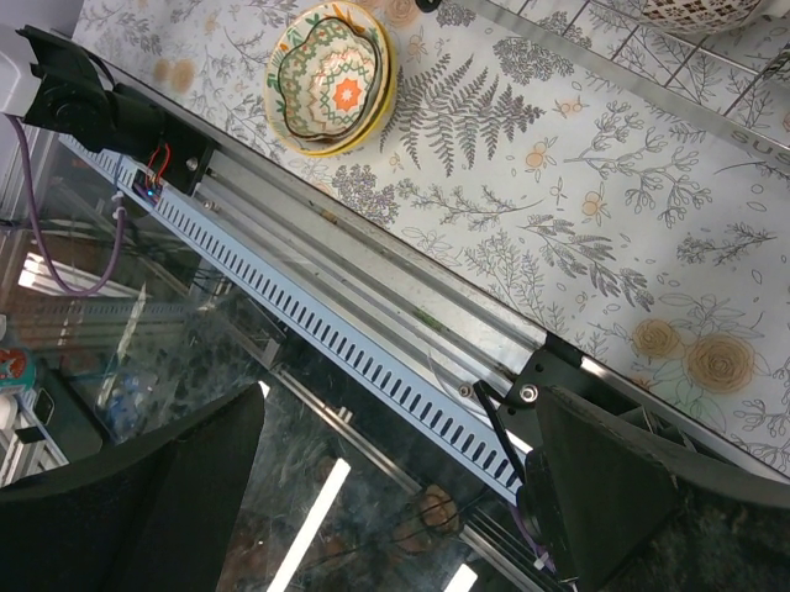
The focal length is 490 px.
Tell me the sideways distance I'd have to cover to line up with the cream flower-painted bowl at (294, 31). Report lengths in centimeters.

8.9 cm left.

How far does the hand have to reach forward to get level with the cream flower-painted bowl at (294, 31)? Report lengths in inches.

13.9 in.

